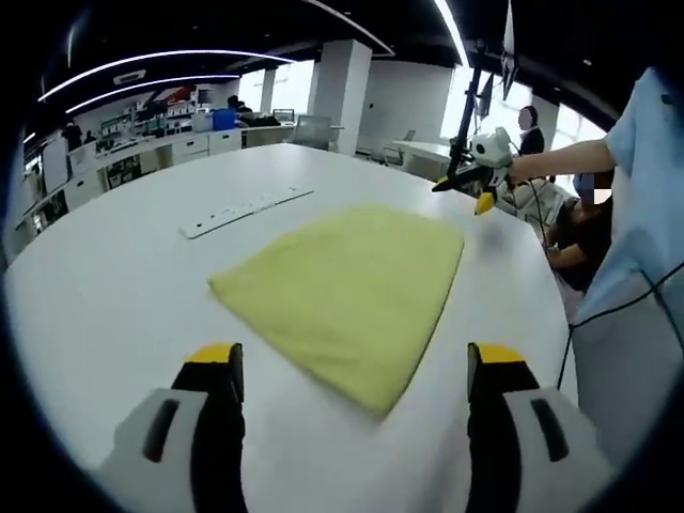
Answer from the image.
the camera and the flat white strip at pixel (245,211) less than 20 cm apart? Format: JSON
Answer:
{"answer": false}
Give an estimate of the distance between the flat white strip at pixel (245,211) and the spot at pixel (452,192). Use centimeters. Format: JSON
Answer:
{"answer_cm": 62.3}
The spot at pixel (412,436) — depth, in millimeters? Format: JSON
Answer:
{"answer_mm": 118}
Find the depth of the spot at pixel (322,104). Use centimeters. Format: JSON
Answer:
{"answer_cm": 374.6}
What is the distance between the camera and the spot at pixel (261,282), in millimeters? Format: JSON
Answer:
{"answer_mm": 225}
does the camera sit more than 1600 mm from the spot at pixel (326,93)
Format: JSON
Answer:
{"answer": true}
